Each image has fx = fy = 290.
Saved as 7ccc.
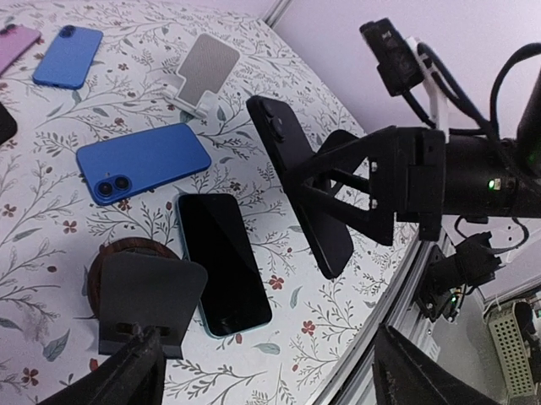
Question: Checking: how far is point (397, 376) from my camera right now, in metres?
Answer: 0.071 m

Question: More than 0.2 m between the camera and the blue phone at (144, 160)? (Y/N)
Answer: Y

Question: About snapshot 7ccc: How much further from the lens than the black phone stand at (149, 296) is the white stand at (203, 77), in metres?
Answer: 0.169 m

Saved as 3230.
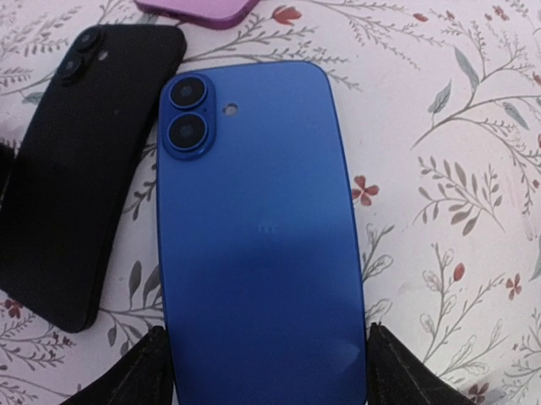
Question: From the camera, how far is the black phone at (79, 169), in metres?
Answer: 0.104 m

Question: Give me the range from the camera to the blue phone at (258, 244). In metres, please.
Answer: 0.096 m

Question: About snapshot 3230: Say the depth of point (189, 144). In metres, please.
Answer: 0.099 m

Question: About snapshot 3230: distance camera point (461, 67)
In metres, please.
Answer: 0.122 m

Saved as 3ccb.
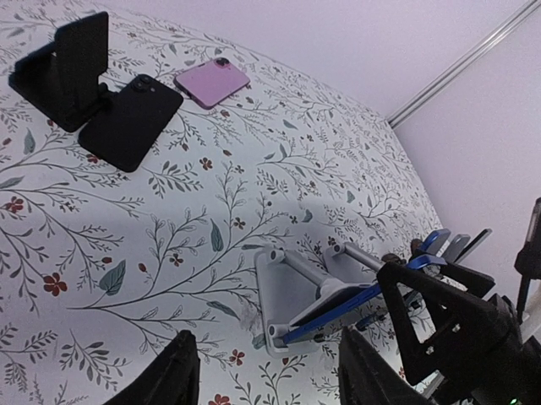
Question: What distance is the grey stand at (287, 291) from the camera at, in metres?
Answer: 0.293 m

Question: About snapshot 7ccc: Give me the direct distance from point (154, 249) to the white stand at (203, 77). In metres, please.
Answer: 0.223 m

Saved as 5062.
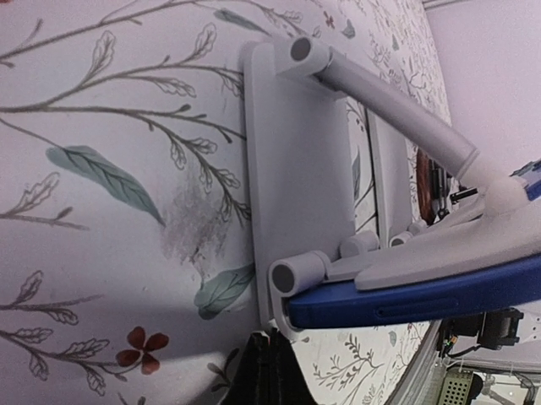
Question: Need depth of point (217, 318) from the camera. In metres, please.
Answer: 0.085 m

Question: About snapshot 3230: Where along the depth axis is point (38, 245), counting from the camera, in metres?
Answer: 0.099 m

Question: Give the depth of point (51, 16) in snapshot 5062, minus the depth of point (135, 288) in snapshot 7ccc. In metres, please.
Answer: -0.114 m

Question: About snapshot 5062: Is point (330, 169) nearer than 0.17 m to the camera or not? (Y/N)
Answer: Y

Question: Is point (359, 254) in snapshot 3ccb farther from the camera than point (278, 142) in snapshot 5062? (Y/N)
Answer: Y

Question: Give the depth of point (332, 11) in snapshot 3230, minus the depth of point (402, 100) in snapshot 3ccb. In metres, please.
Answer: -0.709 m

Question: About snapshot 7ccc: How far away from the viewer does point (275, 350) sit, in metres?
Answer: 0.259 m

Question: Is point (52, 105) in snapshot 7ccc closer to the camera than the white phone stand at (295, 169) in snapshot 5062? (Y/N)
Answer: N

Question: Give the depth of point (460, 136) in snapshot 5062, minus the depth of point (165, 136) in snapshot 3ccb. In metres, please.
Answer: -0.238 m

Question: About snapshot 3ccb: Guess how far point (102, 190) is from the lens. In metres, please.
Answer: 0.233 m

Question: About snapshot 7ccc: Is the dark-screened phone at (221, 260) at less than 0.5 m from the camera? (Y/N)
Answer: Y

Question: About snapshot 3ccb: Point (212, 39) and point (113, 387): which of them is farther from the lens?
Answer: Point (212, 39)

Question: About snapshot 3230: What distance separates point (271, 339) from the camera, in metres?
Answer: 0.089 m

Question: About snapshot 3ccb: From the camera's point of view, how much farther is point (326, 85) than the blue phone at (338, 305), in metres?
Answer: 0.497 m

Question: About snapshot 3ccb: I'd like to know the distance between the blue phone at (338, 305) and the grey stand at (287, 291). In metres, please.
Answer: 0.091 m

